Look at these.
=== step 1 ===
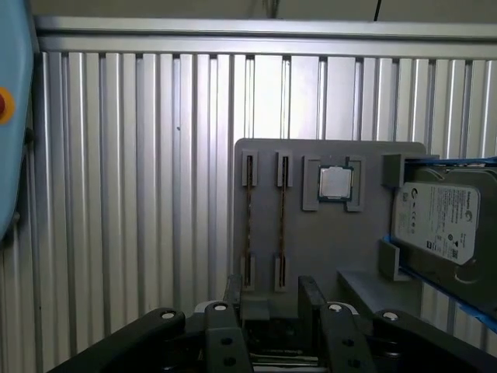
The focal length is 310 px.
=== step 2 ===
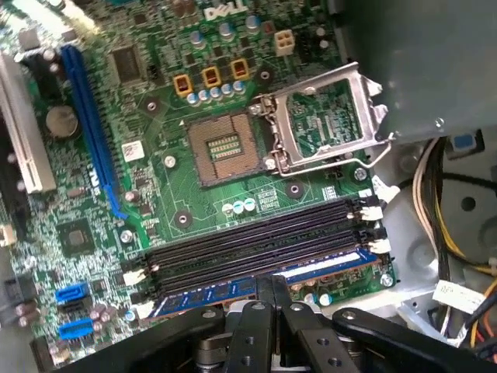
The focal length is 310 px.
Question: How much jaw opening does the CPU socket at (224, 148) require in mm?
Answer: 39 millimeters

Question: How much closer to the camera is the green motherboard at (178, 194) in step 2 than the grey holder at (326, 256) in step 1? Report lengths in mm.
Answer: 135 millimeters

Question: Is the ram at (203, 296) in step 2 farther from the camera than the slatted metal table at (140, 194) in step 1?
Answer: no

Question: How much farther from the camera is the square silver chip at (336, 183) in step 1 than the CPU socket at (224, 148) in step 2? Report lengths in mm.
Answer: 120 millimeters

